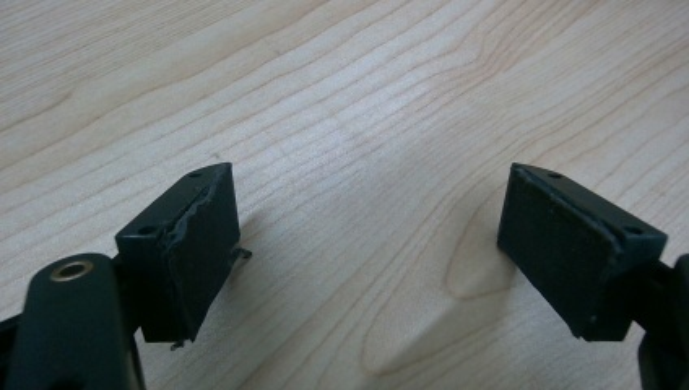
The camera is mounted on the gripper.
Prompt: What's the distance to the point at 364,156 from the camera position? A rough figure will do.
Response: Maybe 4 inches.

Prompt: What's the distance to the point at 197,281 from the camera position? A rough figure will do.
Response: Maybe 3 inches.

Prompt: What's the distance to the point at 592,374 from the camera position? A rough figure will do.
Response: Maybe 3 inches.

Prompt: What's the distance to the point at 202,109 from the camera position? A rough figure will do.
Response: Maybe 5 inches.

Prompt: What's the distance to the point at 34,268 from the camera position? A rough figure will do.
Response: Maybe 4 inches.

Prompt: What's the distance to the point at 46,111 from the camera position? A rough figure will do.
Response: Maybe 5 inches.

